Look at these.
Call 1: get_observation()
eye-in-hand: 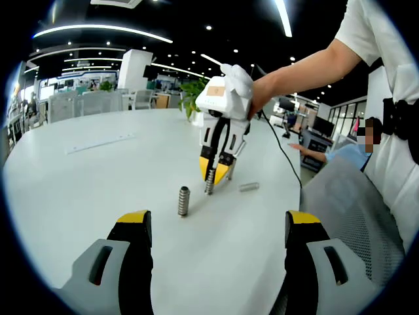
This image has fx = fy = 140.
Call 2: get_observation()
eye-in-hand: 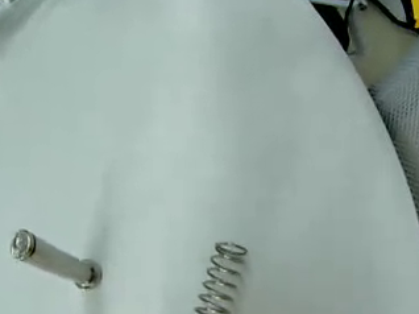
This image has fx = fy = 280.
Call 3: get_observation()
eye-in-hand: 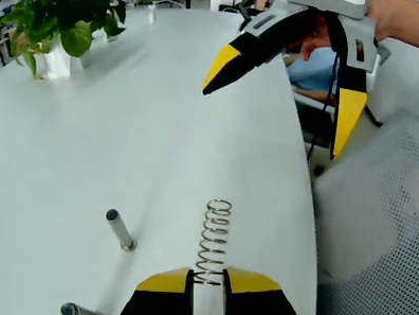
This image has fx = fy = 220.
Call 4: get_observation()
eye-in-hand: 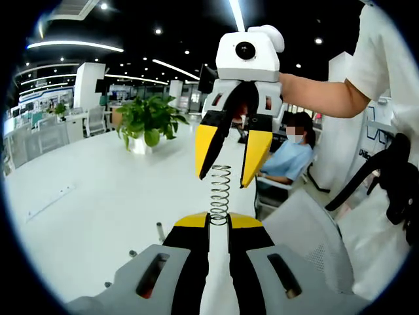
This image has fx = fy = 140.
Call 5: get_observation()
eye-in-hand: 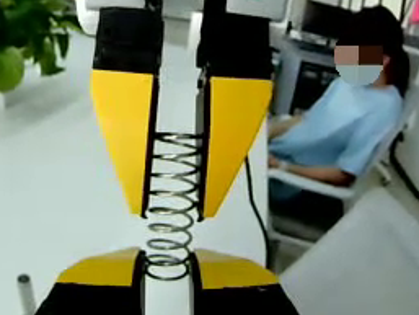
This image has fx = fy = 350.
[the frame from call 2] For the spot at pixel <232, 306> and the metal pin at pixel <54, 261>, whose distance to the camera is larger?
the spot at pixel <232, 306>
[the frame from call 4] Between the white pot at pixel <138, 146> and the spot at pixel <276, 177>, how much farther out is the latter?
0.355 m
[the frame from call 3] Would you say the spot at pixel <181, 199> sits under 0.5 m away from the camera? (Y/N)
Y
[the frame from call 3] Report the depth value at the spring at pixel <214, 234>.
0.219 m
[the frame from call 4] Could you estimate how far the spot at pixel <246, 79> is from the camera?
0.145 m
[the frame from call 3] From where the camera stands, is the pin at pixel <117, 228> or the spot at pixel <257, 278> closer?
the spot at pixel <257, 278>
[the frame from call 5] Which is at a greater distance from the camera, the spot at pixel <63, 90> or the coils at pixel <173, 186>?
the spot at pixel <63, 90>
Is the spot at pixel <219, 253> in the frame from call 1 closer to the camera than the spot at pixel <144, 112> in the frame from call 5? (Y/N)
N
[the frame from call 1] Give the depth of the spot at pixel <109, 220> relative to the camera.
0.152 m
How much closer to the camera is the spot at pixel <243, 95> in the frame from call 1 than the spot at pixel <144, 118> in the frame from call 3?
0.182 m
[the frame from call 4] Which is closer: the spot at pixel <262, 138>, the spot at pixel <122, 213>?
the spot at pixel <262, 138>
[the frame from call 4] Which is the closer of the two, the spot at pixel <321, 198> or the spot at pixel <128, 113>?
the spot at pixel <128, 113>
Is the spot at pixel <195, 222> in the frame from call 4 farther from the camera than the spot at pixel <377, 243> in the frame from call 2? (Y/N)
N
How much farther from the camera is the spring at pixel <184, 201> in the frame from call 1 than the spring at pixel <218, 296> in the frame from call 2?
0.078 m
